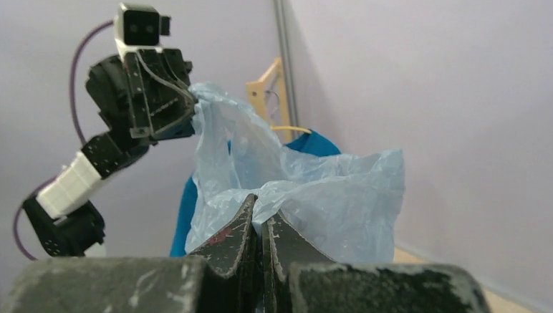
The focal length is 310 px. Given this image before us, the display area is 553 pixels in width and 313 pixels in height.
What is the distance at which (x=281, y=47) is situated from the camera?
1.140 metres

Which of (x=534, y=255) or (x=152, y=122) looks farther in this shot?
(x=534, y=255)

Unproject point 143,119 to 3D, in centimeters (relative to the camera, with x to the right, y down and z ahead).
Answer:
(-14.4, -4.0, 33.0)

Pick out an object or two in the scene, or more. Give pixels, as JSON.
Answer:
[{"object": "bag", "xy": [309, 198]}]

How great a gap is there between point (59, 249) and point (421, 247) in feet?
3.054

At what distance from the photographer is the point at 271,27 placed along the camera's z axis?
1.101 meters

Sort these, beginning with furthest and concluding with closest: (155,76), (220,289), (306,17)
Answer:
1. (306,17)
2. (155,76)
3. (220,289)

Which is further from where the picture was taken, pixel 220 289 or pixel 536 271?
pixel 536 271

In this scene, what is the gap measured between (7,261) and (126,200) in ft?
1.080

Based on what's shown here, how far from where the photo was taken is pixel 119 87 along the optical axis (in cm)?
39.6

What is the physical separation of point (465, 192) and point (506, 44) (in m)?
0.356

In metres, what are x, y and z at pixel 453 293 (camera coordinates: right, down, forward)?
(0.018, 0.014, 0.032)

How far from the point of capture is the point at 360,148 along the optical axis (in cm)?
103.3

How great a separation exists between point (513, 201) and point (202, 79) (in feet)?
2.930

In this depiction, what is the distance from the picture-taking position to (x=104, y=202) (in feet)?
2.810

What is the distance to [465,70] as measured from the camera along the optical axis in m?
0.714

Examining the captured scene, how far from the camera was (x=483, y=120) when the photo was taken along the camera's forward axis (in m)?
0.716

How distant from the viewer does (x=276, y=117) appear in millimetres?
1142
